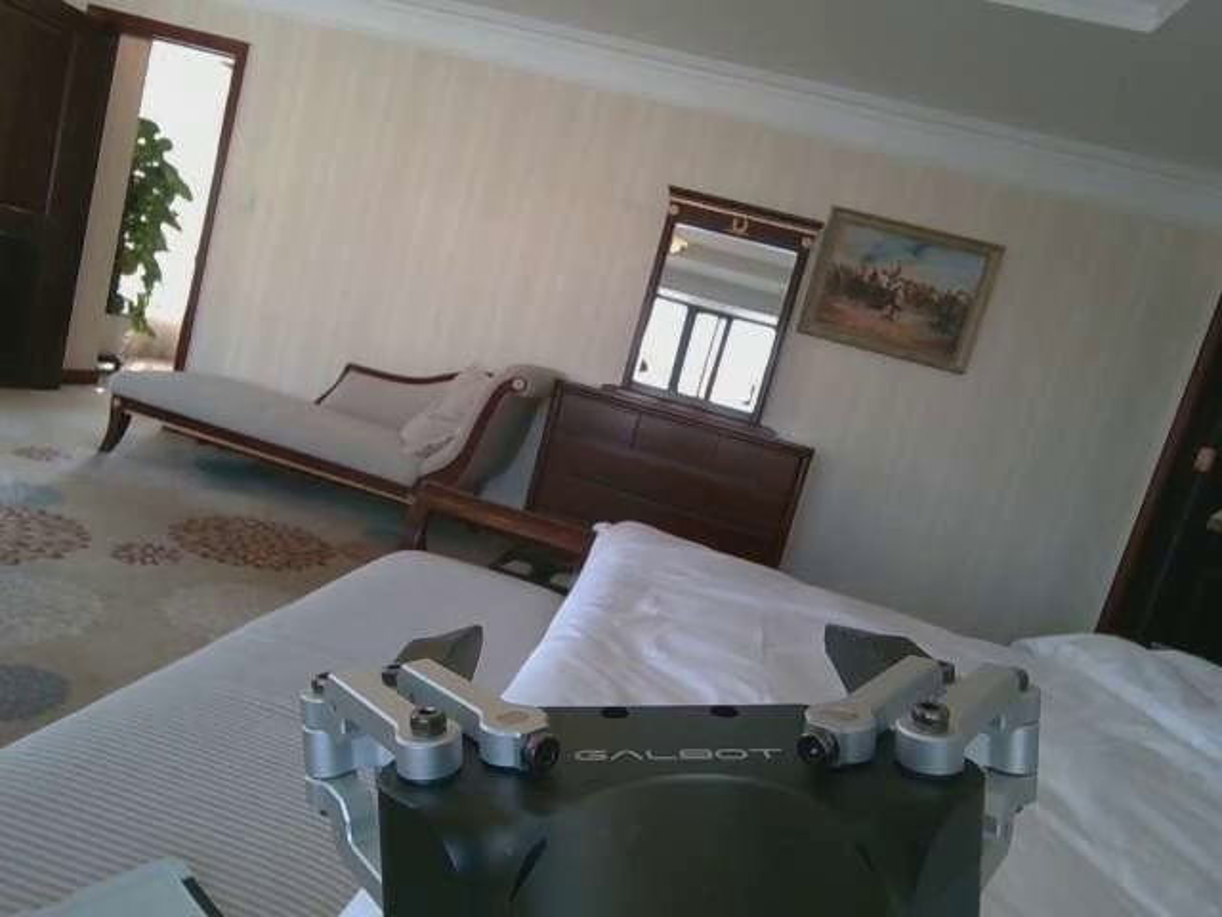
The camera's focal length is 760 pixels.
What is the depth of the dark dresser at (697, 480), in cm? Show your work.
True size ≈ 113.5 cm
Endpoints: (543, 442), (795, 505)
Size in the image = √((795 - 543)² + (505 - 442)²) = 260 px
Distance from the camera = focal length × true size / size in the image = 760 × 113.5 / 260 = 331.8 cm
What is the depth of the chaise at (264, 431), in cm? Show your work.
True size ≈ 187.7 cm
Endpoints: (108, 430), (524, 435)
Size in the image = √((524 - 108)² + (435 - 430)²) = 416 px
Distance from the camera = focal length × true size / size in the image = 760 × 187.7 / 416 = 342.9 cm
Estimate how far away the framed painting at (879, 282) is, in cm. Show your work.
True size ≈ 79.7 cm
Endpoints: (817, 267), (984, 310)
Size in the image = √((984 - 817)² + (310 - 267)²) = 172 px
Distance from the camera = focal length × true size / size in the image = 760 × 79.7 / 172 = 352.2 cm
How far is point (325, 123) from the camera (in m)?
3.835
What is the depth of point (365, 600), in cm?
143.1
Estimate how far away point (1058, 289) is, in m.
3.454
